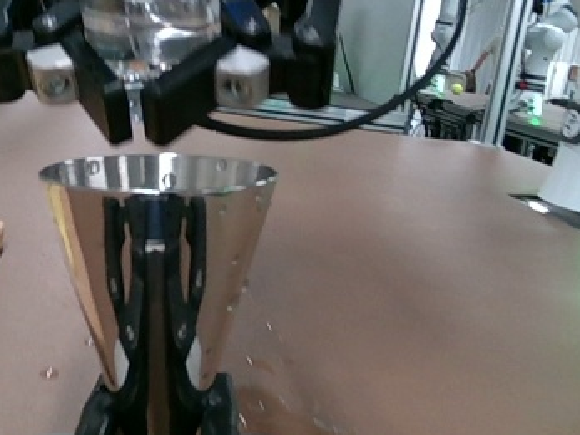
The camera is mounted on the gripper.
pixel (517, 419) to the jigger at (157, 260) straight line (cm) = 31
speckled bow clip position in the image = Speckled bow clip not visible
